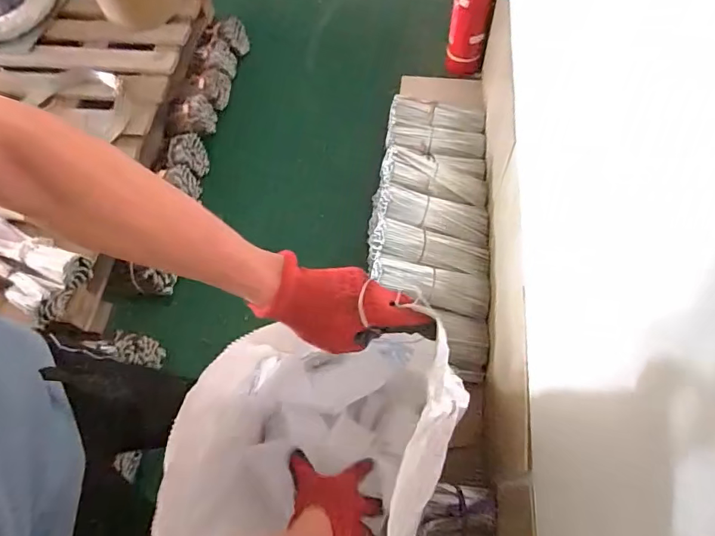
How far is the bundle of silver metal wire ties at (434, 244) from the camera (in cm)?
129.9
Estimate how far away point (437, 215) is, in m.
1.276
